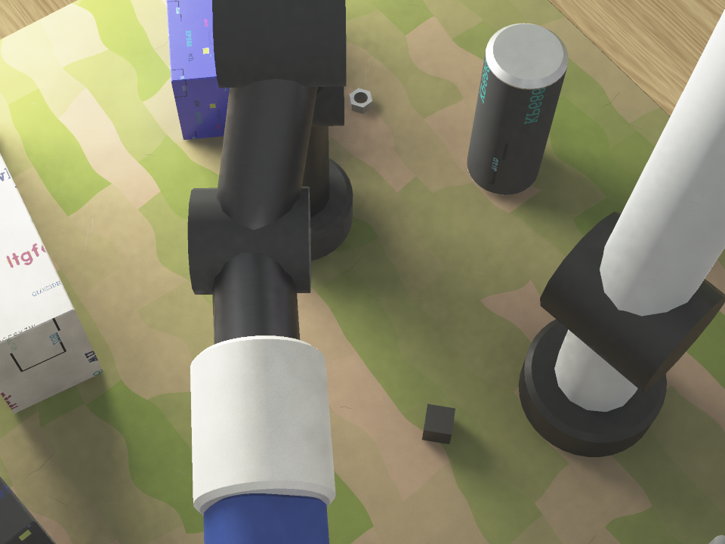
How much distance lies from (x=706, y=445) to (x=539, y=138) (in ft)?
0.76

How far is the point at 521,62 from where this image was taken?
0.73 metres

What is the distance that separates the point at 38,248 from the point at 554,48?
347mm

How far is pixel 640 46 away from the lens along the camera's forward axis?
1.90m

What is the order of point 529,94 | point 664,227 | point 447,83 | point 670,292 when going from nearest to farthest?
point 664,227
point 670,292
point 529,94
point 447,83

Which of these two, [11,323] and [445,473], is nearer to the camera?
[11,323]

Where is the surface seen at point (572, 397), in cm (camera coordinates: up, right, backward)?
(-7.9, 13.1, -72.1)

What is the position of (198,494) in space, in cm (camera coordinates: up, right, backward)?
(-10.6, -7.8, -54.8)

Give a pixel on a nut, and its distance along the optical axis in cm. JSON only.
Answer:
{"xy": [360, 95], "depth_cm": 87.4}

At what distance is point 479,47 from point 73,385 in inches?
15.90

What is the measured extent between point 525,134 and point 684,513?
0.870ft

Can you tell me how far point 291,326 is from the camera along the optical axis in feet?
1.94

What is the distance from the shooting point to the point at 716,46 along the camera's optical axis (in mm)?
481

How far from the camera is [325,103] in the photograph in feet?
2.17

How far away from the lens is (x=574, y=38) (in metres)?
0.91

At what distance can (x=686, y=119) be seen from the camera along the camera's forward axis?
1.681ft

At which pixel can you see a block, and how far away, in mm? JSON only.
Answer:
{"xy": [438, 424], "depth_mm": 735}

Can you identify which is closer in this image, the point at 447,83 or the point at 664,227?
the point at 664,227

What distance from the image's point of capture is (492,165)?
2.644 ft
